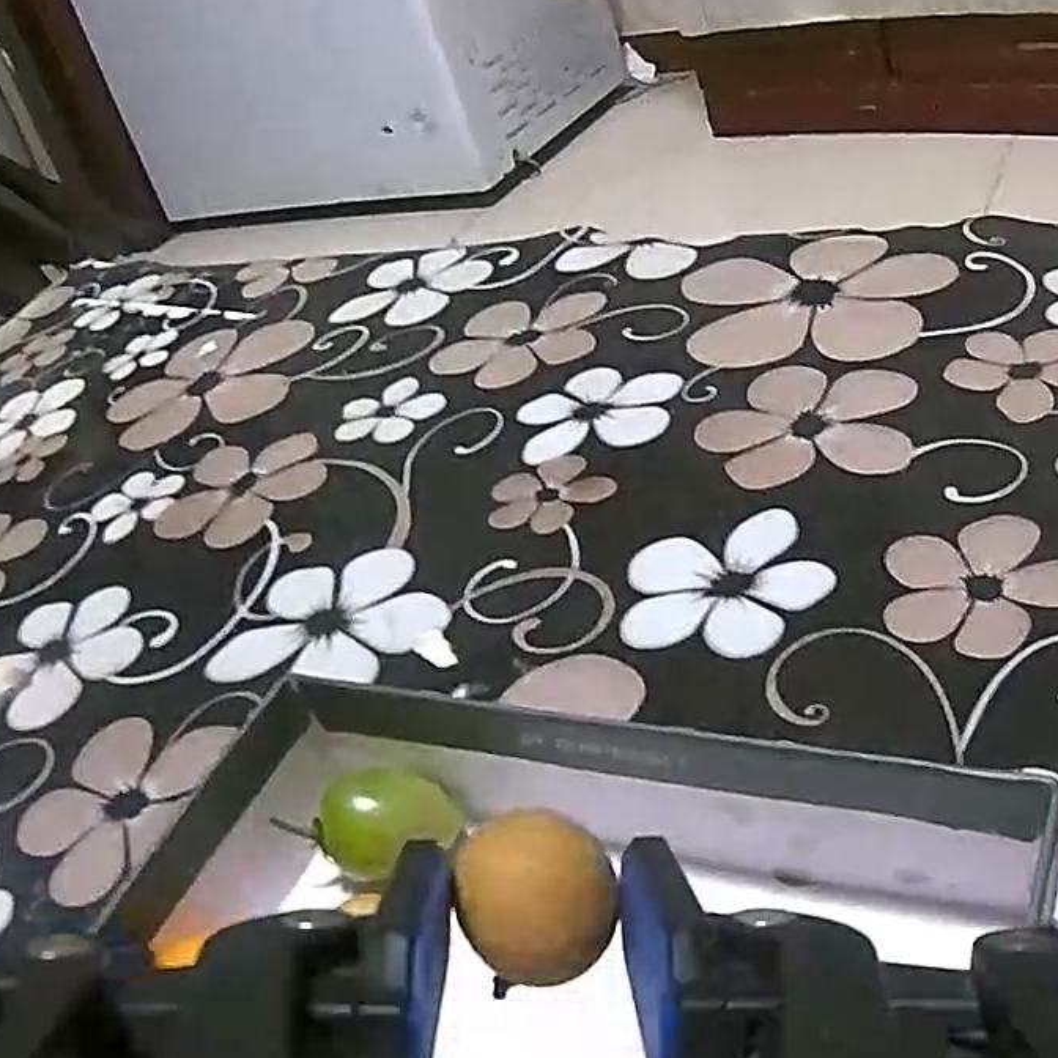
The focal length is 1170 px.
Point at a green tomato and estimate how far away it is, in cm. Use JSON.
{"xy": [370, 813], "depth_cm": 24.9}
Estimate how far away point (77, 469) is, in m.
0.487
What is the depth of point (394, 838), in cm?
24.7
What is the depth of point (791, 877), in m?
0.227
